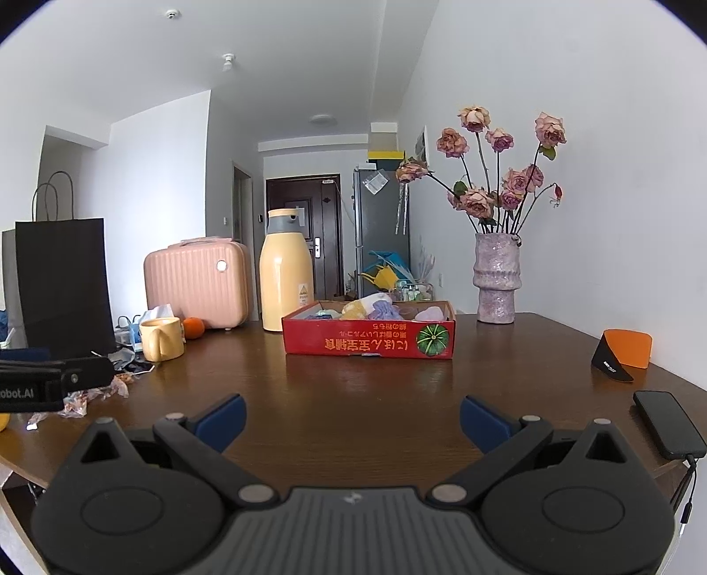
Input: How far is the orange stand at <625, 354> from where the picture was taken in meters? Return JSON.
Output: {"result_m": 0.45}
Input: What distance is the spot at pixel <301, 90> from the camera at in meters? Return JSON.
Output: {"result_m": 2.82}
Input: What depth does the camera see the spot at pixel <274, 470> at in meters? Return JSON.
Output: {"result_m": 0.28}
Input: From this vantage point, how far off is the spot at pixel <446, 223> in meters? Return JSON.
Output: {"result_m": 1.96}
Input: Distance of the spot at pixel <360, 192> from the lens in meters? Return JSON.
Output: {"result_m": 3.24}
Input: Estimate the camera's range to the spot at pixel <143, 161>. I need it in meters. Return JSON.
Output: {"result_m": 2.62}
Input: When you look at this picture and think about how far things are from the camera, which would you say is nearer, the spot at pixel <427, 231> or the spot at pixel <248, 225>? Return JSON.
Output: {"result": "spot at pixel <427, 231>"}
